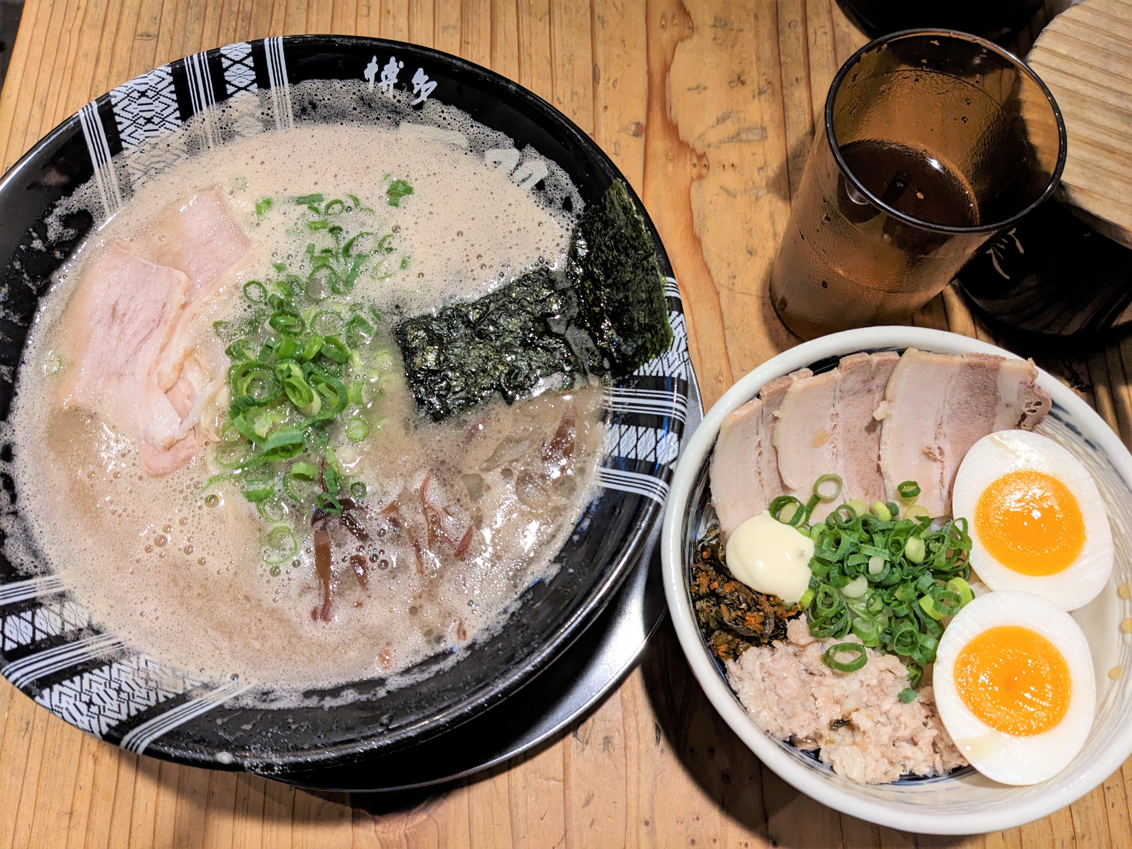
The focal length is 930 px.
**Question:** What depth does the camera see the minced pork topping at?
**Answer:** Depth: 26.1 cm.

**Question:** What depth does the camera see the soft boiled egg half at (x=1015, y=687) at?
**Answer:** Depth: 26.3 cm.

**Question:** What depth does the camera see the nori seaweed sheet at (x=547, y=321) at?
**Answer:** Depth: 29.5 cm.

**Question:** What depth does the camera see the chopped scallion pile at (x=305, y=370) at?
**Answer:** Depth: 27.9 cm.

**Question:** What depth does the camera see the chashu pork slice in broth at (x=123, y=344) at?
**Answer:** Depth: 29.1 cm.

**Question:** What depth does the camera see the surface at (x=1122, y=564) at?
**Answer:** Depth: 27.2 cm.

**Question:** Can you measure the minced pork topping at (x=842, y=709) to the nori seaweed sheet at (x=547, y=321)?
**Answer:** Best guess: 14.5 cm.

